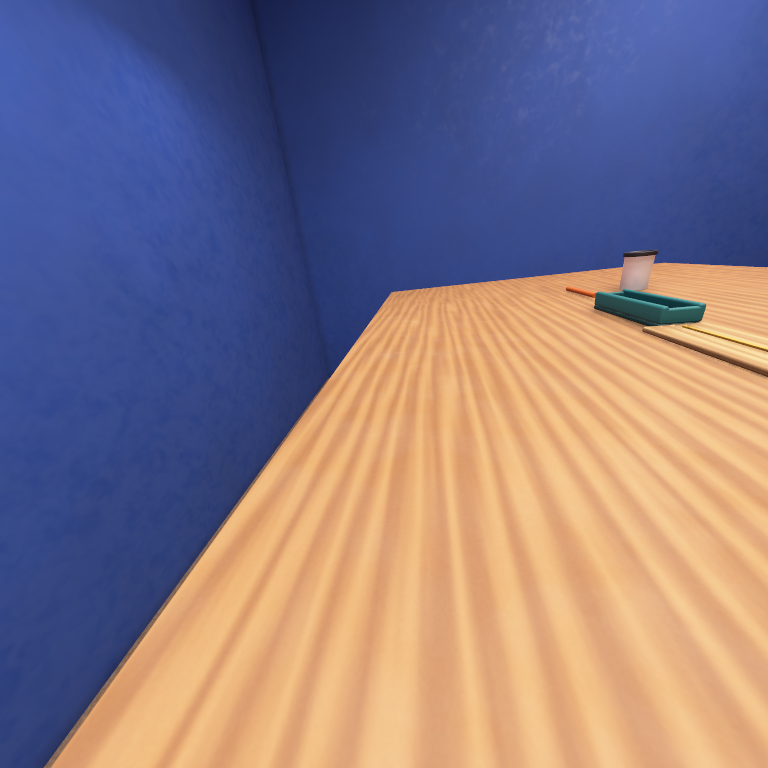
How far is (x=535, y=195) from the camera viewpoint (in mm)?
1821

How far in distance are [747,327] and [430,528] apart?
54.7 cm

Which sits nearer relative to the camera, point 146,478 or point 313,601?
point 313,601

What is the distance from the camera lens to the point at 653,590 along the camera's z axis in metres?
0.128

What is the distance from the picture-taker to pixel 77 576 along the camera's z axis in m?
0.689

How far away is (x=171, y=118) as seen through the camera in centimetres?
103.7

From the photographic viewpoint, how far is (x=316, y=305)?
225.4 centimetres

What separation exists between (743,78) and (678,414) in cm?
260.8

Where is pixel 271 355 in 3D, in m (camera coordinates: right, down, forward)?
(-0.613, -0.155, 1.608)

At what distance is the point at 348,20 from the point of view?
1599 mm

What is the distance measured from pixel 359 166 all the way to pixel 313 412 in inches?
82.16

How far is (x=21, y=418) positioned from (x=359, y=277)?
1.834m

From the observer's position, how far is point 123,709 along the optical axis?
0.112 metres

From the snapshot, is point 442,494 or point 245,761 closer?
point 245,761

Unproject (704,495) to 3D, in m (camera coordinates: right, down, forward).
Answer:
(0.183, 0.064, 0.169)

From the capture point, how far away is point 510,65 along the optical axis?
159.9cm

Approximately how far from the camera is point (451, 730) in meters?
0.098

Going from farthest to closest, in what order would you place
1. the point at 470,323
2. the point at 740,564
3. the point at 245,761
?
1. the point at 470,323
2. the point at 740,564
3. the point at 245,761

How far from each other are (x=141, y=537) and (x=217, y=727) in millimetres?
1023

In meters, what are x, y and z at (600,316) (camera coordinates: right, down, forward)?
(0.395, -0.123, 0.538)

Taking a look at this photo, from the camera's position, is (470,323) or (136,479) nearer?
(470,323)

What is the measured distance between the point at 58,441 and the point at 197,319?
570 millimetres

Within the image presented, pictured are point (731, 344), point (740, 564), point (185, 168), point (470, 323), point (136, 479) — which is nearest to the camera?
point (740, 564)
